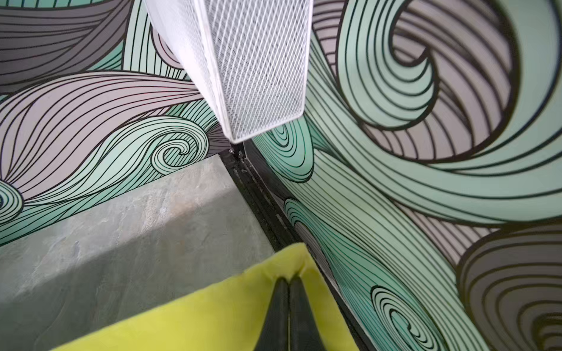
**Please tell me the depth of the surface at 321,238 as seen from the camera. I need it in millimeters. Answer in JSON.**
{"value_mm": 356}

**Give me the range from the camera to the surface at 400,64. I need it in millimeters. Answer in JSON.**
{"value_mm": 135}

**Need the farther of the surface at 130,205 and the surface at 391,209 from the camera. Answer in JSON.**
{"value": "surface at 130,205"}

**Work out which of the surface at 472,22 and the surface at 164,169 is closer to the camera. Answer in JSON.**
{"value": "surface at 472,22"}

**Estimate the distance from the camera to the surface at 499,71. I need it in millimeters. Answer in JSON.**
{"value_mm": 96}

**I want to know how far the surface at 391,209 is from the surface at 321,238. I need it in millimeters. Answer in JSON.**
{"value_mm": 181}

